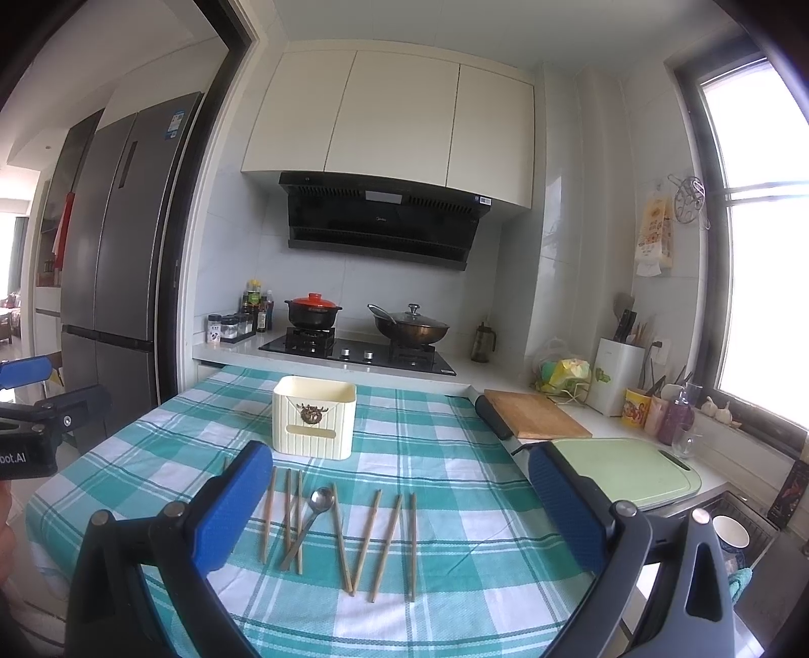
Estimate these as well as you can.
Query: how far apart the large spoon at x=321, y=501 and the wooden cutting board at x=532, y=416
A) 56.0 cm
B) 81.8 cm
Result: A
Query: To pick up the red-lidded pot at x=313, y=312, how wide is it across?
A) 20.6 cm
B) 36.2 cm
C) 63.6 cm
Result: A
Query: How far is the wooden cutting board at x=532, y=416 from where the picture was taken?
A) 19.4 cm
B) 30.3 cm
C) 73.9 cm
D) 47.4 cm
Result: C
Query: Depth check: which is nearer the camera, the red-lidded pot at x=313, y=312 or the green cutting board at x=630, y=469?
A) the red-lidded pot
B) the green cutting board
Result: B
